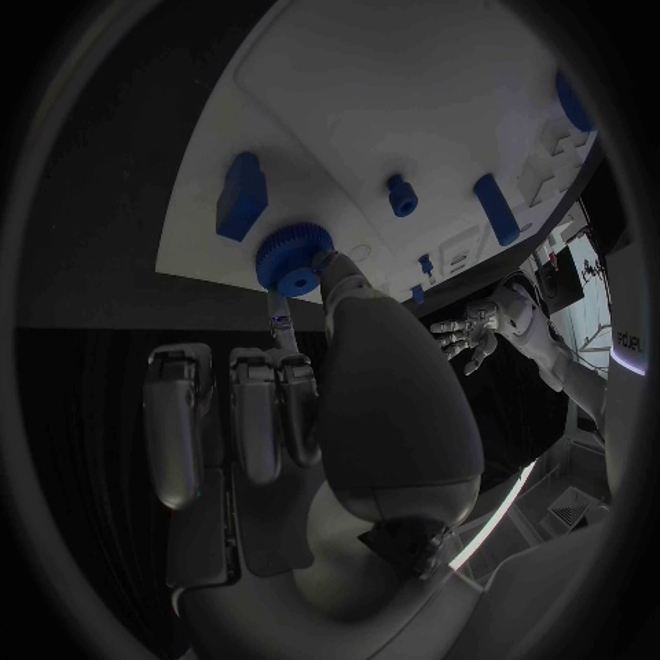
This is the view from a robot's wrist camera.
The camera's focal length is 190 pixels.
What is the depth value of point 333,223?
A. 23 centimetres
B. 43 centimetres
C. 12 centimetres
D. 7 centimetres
C. 12 centimetres
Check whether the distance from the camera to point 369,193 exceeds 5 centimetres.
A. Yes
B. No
A. Yes
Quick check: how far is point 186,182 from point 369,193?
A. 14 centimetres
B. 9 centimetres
B. 9 centimetres
